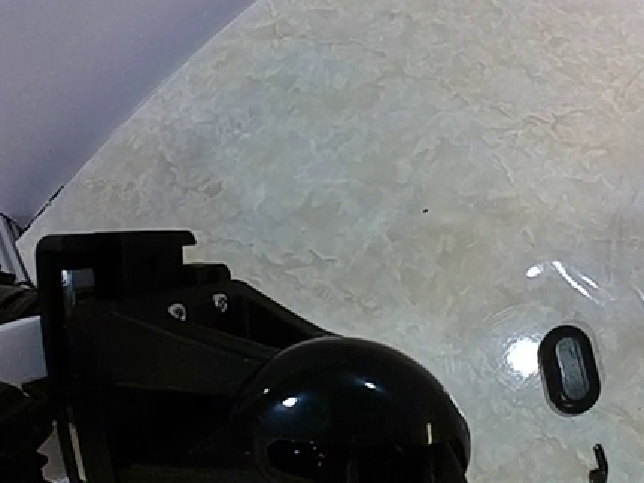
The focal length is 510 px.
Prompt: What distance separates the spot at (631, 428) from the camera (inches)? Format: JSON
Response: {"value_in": 12.3}

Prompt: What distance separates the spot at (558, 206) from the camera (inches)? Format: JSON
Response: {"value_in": 15.3}

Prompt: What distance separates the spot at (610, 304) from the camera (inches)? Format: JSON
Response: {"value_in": 13.8}

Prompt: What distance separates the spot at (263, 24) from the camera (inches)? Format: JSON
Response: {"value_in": 22.3}

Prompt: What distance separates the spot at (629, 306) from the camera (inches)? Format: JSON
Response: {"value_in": 13.5}

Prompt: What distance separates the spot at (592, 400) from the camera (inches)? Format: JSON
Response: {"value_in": 12.5}

